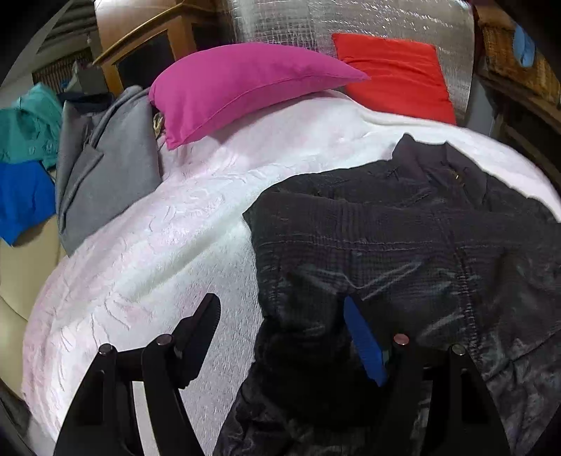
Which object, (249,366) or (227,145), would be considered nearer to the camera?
(249,366)

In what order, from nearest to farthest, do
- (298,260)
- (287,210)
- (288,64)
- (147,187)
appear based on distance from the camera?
(298,260), (287,210), (288,64), (147,187)

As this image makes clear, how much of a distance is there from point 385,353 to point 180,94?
366 mm

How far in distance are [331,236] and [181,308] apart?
14.0 cm

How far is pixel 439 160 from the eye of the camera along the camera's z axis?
0.791ft

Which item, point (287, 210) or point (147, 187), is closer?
point (287, 210)

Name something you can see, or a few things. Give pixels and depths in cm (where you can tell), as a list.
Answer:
- white blanket [168, 246]: 22.4 cm
- dark jacket [402, 246]
- gray cloth [105, 168]: 31.1 cm

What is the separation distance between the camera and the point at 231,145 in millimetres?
365

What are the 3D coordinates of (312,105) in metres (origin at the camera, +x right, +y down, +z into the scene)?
(0.063, -0.262, 0.354)

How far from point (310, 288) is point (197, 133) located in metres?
0.28

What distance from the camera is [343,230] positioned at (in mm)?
145

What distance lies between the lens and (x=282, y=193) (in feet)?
0.60

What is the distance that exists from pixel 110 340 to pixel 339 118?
1.604 ft

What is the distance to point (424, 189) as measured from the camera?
204 millimetres

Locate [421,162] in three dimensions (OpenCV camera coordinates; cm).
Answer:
(19.3, -10.6, 23.3)

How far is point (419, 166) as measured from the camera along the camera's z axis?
0.749 ft

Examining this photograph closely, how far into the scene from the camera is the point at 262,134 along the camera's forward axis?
14.07 inches

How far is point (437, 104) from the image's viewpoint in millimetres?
435
